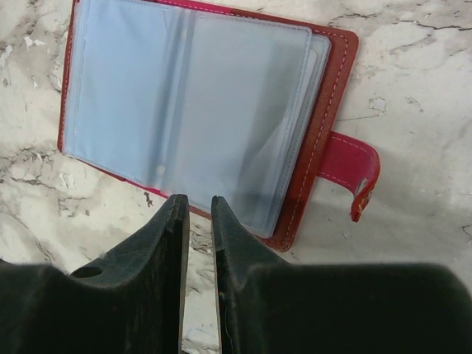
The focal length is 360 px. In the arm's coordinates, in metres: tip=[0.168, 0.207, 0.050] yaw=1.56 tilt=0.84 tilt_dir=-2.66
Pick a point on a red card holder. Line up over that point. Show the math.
Red card holder: pixel (339, 159)
Going straight down, the gripper lands at: (229, 188)
Gap right in the picture ≈ 0.050 m
Gap up in the picture ≈ 0.017 m
Picture right, in the arm's axes = (cos(yaw), sin(yaw)) = (cos(1.56), sin(1.56)) = (0.011, 1.000)
Picture up, in the arm's axes = (-sin(yaw), cos(yaw)) = (-1.000, 0.011)
Move = gap right × picture right + gap up × picture up = 0.050 × (0.011, 1.000) + 0.017 × (-1.000, 0.011) = (-0.016, 0.050) m
Goal = tip + move = (0.168, 0.207) + (-0.016, 0.050) = (0.152, 0.257) m
Distance to move = √((-0.016)² + 0.050²) = 0.052 m
Lined up before the move (within 0.02 m)? 0.052 ≥ 0.02, so no
